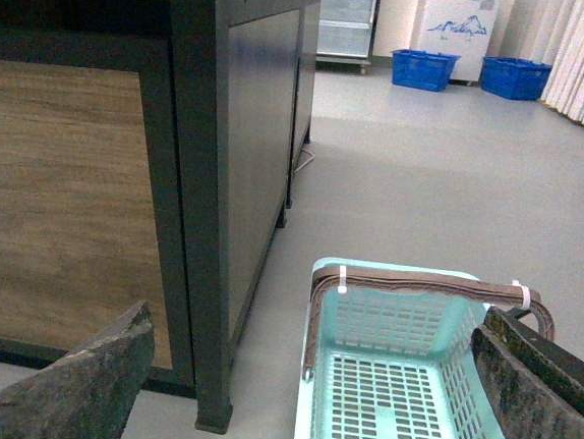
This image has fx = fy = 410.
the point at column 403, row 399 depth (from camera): 70.3 centimetres
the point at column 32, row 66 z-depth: 39.1 centimetres
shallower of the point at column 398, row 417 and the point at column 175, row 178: the point at column 175, row 178
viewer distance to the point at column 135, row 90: 38.6 centimetres
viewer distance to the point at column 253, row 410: 66.4 centimetres
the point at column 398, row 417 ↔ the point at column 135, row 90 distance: 63.0 centimetres
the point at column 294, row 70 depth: 105.4 centimetres
